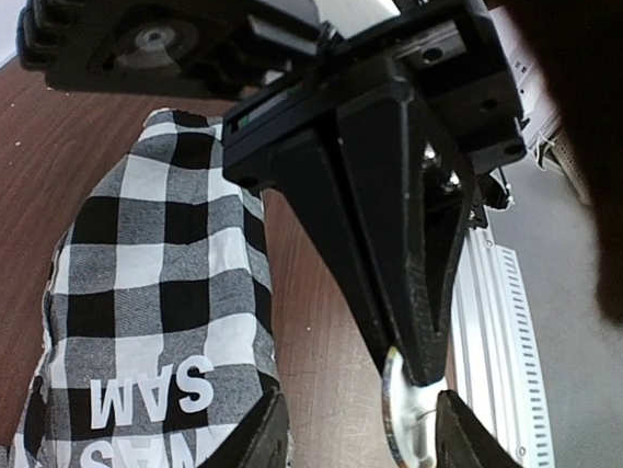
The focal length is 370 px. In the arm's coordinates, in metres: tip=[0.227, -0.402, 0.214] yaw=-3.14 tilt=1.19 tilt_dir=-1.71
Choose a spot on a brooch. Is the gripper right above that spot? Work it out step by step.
Brooch: at (401, 424)
Going straight down, the gripper lands at: (361, 407)
Offset right in the image: about 0.006 m
Offset up in the image: about -0.007 m
Image right, in the arm's axes = (cos(yaw), sin(yaw)) = (cos(-3.14), sin(-3.14)) = (-1.000, -0.002)
Image up, in the arm's axes = (-sin(yaw), cos(yaw)) = (0.002, -1.000)
Move = offset right * image right + offset up * image up = 0.006 * (-1.000, -0.002) + (-0.007) * (0.002, -1.000) = (-0.006, 0.007) m
Goal = tip + move = (0.227, -0.402) + (-0.006, 0.007) = (0.221, -0.395) m
Length of the move = sqrt((-0.006)^2 + 0.007^2) = 0.009 m
Lined up (within 0.02 m)? 0.009 < 0.02, so yes
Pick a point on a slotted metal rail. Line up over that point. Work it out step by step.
Slotted metal rail: at (512, 326)
Going straight down, the gripper lands at: (361, 407)
Offset right in the image: about 0.273 m
Offset up in the image: about 0.155 m
Image right, in the arm's axes = (cos(yaw), sin(yaw)) = (cos(-3.14), sin(-3.14)) = (-1.000, -0.002)
Image up, in the arm's axes = (-sin(yaw), cos(yaw)) = (0.002, -1.000)
Move = offset right * image right + offset up * image up = 0.273 * (-1.000, -0.002) + 0.155 * (0.002, -1.000) = (-0.273, -0.156) m
Goal = tip + move = (0.227, -0.402) + (-0.273, -0.156) = (-0.046, -0.558) m
Length of the move = sqrt((-0.273)^2 + (-0.156)^2) = 0.314 m
Lined up to begin with (within 0.02 m)? 0.314 >= 0.02, so no
